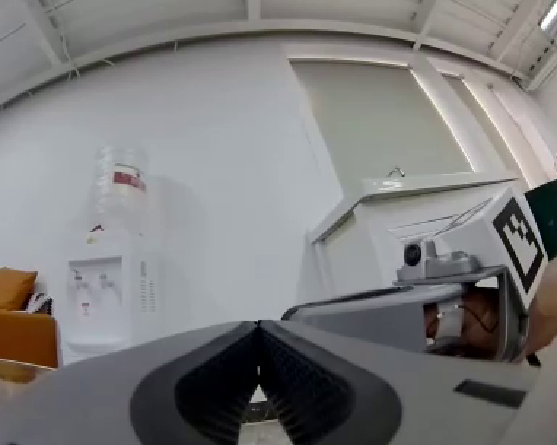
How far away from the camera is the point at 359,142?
1534 mm

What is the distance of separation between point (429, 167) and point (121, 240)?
6.684 ft

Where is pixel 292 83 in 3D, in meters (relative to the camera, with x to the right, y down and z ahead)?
(0.123, -1.055, 1.501)

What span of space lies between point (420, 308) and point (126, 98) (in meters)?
2.03

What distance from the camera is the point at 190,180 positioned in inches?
44.64

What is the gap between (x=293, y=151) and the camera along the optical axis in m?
1.26

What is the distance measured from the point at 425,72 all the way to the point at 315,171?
2148mm

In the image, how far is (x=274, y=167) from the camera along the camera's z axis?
3.973 ft

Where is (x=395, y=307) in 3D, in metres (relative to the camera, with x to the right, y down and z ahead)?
(0.061, 0.044, 0.106)

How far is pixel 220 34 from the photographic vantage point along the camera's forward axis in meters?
1.67

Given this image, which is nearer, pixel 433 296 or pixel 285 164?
pixel 433 296

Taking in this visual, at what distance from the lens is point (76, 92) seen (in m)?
1.35

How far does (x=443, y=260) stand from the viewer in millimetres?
136

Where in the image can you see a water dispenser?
[117, 260]

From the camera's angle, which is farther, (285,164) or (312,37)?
(312,37)

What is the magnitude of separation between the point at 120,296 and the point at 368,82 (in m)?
2.49

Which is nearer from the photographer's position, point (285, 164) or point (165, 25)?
point (285, 164)

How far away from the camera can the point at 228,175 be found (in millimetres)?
1163
